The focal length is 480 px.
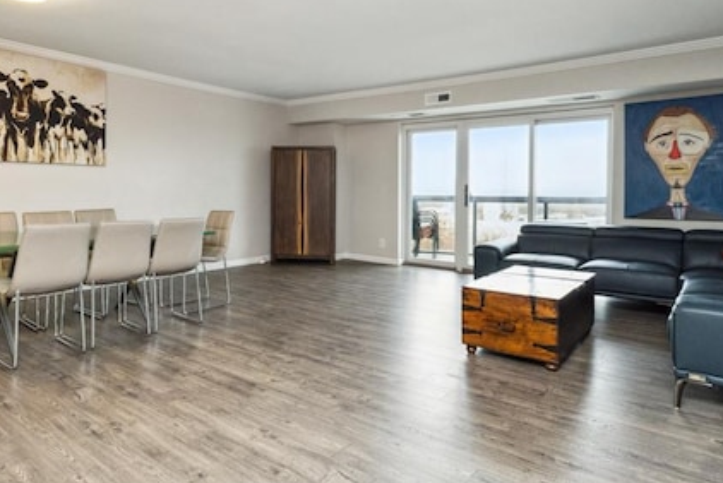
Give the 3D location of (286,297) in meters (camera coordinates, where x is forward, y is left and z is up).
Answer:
(4.98, 0.79, -0.56)

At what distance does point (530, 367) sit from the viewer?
10.3 feet

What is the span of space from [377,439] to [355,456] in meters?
0.17

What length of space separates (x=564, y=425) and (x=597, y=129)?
4.32m

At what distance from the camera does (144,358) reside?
10.3ft

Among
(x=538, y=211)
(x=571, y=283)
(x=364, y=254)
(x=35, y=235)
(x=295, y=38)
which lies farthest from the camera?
(x=364, y=254)

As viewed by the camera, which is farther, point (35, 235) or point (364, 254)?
point (364, 254)

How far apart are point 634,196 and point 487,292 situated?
3069 mm

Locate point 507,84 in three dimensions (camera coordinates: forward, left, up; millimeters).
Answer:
(5396, -1659, 1803)

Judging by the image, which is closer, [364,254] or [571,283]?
[571,283]

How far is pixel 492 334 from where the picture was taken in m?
3.23

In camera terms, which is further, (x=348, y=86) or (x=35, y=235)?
(x=348, y=86)

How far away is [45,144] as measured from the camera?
462cm

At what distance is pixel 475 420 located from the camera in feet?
7.93

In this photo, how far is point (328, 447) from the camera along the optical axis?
2134 mm

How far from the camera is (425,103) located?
19.7ft

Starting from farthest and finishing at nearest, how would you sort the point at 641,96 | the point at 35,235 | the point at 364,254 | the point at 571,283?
1. the point at 364,254
2. the point at 641,96
3. the point at 571,283
4. the point at 35,235

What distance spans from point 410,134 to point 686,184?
11.4 ft

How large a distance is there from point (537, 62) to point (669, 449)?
4.01 meters

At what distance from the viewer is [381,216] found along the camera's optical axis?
7366mm

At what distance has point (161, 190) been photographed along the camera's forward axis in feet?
19.0

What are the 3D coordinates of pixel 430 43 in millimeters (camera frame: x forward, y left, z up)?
(4396, -648, 1877)

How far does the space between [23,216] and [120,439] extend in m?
3.09
